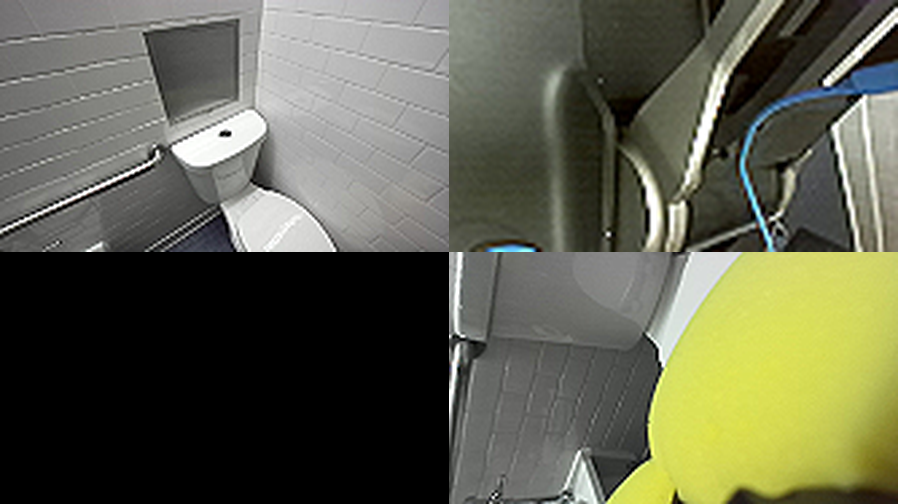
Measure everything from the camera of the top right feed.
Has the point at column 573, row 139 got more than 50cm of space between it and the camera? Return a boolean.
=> false
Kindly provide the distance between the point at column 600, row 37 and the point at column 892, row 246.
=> approx. 181.2cm
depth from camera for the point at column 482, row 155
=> approx. 25.5cm
